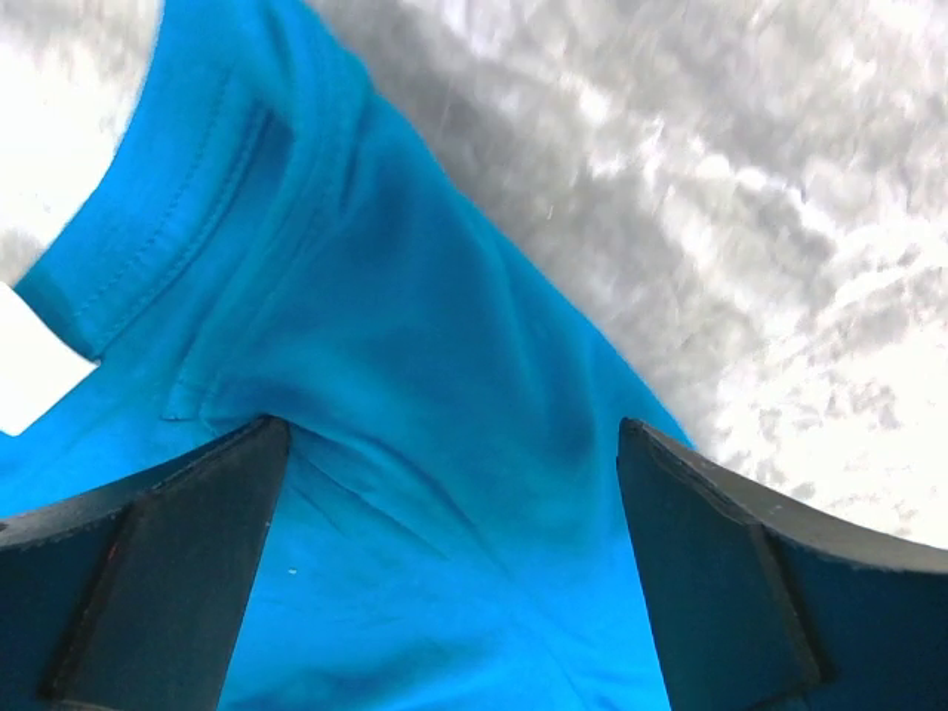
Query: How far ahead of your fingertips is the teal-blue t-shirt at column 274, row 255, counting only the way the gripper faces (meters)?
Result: 0.017 m
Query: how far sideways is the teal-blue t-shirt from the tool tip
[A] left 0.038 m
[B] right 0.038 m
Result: A
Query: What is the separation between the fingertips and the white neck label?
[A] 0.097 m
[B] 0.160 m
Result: A
